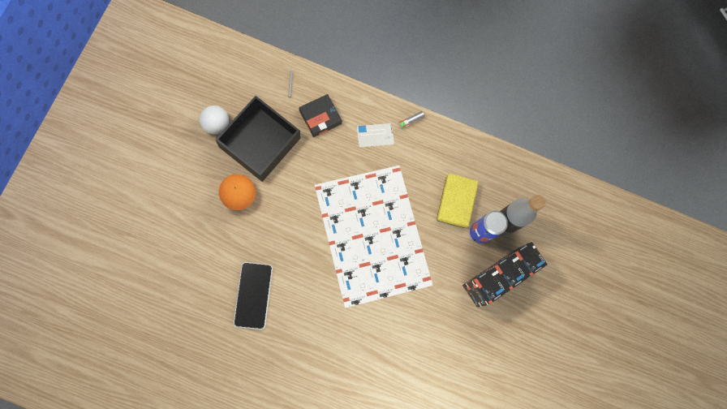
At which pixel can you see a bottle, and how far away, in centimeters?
(522,213), 131.0 centimeters

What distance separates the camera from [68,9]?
1367mm

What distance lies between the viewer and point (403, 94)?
2179 mm

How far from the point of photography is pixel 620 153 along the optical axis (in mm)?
2196

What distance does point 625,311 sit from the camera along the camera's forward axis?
145.7 cm

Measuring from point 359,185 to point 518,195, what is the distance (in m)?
0.39

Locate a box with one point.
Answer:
(505, 275)

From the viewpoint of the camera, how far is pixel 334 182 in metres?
1.47

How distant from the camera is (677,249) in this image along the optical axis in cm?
150.0

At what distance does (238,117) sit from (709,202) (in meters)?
1.70

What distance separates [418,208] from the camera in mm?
1471

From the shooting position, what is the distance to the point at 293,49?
2.18m

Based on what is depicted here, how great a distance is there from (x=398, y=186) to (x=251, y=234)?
0.37 m

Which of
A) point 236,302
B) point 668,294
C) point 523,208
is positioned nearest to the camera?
point 523,208

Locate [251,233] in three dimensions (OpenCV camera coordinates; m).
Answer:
(-0.260, 0.067, 1.426)

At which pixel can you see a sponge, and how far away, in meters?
[457,200], 1.453 meters

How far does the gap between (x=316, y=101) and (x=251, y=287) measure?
1.524 feet

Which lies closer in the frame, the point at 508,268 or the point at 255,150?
the point at 508,268

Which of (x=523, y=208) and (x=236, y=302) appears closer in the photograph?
(x=523, y=208)

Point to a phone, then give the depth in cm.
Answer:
(253, 295), 138.8 cm

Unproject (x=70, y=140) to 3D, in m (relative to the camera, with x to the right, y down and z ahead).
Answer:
(-0.682, -0.149, 1.440)
